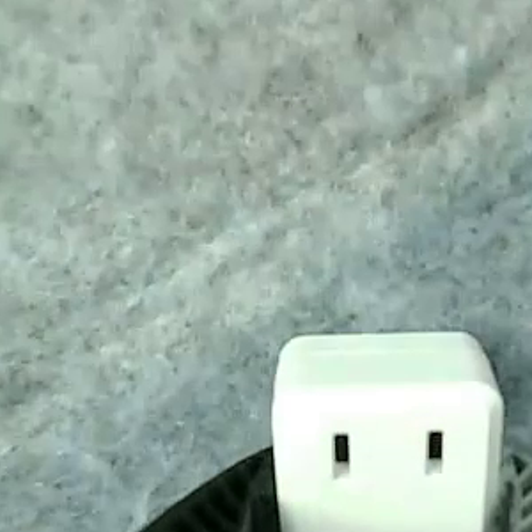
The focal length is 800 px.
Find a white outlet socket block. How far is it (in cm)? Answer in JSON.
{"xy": [387, 401], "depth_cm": 10.5}
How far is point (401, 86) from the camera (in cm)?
10.8
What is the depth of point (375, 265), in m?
0.119
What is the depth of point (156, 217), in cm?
11.7
